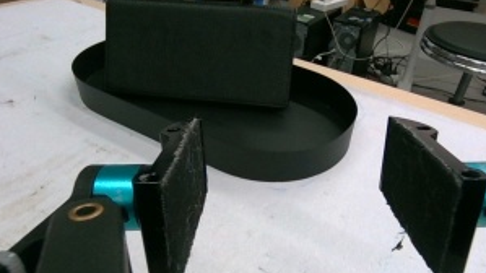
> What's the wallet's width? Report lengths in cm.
9.1cm
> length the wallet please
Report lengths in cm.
18.3cm
